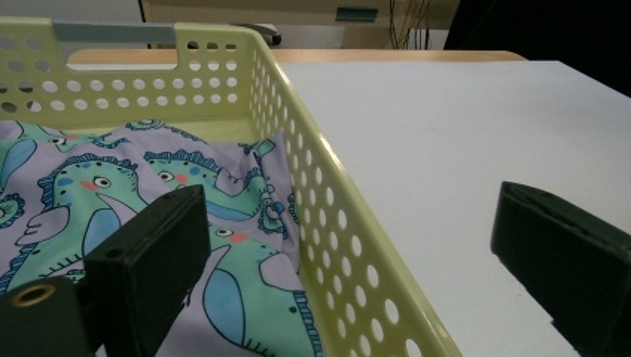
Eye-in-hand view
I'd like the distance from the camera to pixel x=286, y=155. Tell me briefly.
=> Along the camera's viewing axis, pixel x=286, y=155 is 208 millimetres out.
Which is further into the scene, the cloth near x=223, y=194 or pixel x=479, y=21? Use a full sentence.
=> Seen from the camera, of the cloth near x=223, y=194 and pixel x=479, y=21 the further one is pixel x=479, y=21.
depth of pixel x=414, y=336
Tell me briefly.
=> The depth of pixel x=414, y=336 is 107 millimetres.
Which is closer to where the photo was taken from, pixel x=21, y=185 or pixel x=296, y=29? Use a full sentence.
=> Of pixel x=296, y=29 and pixel x=21, y=185, the one nearer the lens is pixel x=21, y=185.
